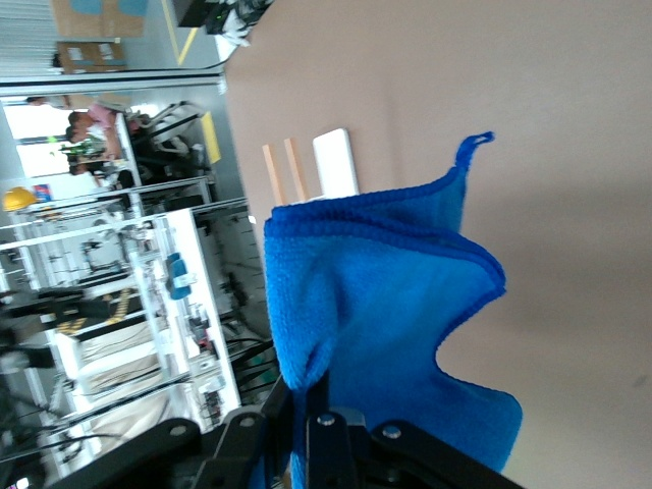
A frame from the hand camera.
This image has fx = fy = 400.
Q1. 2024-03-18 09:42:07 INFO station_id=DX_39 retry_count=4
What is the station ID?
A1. The station ID is DX_39.

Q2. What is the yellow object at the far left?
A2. A hard hat

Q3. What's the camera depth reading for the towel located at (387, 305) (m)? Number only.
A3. 0.156

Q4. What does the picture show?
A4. A black gripper holds a blue cloth over a plain beige surface, with a white object and two thin wooden sticks nearby and a cluttered workspace with metal frames and people in the background.

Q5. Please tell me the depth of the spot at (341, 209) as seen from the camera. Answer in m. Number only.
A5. 0.142

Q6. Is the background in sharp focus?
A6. No, the background looks somewhat soft and lacks fine detail.

